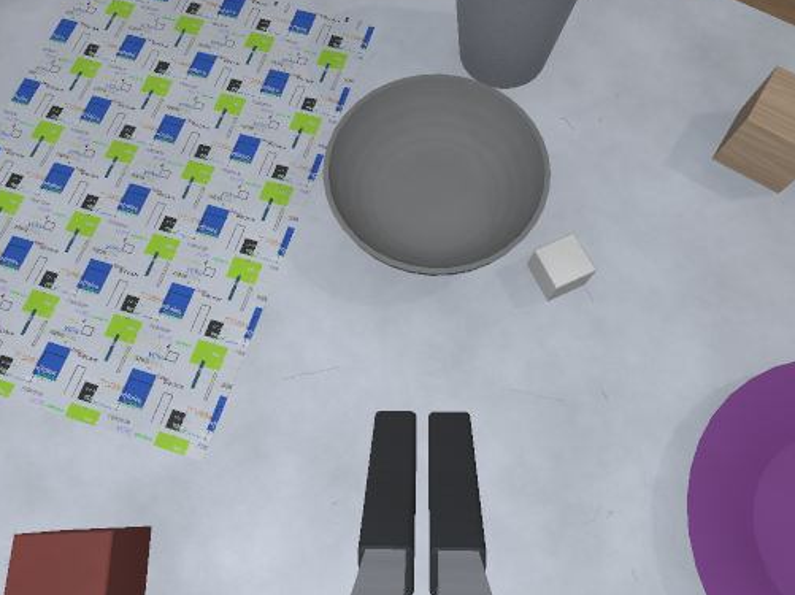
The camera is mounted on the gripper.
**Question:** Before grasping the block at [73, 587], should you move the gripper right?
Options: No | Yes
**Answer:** No

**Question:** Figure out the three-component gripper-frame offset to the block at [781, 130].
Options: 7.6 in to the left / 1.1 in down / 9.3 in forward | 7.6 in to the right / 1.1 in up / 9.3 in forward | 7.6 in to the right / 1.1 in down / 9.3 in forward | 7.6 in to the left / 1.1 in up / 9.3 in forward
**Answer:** 7.6 in to the right / 1.1 in up / 9.3 in forward

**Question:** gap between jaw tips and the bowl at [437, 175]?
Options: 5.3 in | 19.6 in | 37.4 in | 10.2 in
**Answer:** 10.2 in

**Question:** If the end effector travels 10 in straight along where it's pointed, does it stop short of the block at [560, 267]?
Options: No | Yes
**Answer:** No

